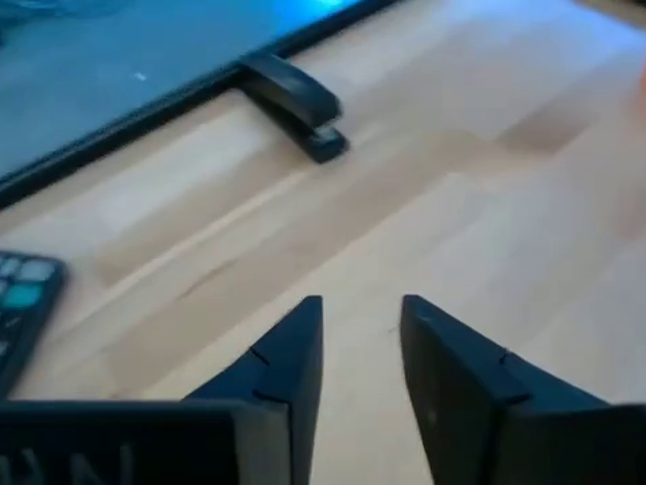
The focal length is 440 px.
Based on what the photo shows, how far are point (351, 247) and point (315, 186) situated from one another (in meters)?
0.073

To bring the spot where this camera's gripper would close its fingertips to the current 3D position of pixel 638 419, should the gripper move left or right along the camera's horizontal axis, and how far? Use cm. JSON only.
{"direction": "right", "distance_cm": 1.7}

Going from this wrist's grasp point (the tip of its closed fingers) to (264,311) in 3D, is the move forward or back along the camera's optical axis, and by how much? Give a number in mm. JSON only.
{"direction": "forward", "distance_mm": 209}

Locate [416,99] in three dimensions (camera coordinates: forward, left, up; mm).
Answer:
(461, -98, 151)

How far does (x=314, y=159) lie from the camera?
16.01 inches

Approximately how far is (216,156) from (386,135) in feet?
0.547

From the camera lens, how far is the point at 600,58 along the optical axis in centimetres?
49.4

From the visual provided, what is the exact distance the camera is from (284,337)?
0.082 m

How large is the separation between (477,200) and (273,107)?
0.700 feet

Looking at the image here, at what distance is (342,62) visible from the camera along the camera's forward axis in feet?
1.653

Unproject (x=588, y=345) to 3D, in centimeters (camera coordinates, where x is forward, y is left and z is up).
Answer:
(29.4, -18.0, -7.0)

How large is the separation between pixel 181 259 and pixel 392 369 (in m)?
0.185

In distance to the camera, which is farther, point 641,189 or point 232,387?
point 641,189

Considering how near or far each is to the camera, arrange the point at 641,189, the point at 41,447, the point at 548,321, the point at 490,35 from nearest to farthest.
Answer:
1. the point at 41,447
2. the point at 548,321
3. the point at 641,189
4. the point at 490,35

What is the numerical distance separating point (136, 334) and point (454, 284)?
0.235 metres

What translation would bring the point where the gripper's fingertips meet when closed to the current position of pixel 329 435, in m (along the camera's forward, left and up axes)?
(0.158, 0.005, -0.099)

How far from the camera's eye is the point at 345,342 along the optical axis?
302 mm

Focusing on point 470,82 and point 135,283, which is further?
point 470,82

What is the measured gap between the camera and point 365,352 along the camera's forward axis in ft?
0.977

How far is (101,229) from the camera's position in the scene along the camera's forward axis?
36.8 cm

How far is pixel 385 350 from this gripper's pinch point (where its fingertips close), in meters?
0.199

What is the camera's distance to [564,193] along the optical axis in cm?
37.6

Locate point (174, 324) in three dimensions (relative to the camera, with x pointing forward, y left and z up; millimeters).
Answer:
(315, 109, -59)

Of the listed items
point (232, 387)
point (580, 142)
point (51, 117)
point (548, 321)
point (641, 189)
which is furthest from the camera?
point (51, 117)

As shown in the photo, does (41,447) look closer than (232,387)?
Yes

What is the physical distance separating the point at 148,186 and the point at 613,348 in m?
0.389

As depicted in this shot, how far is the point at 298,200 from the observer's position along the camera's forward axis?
38.1 cm
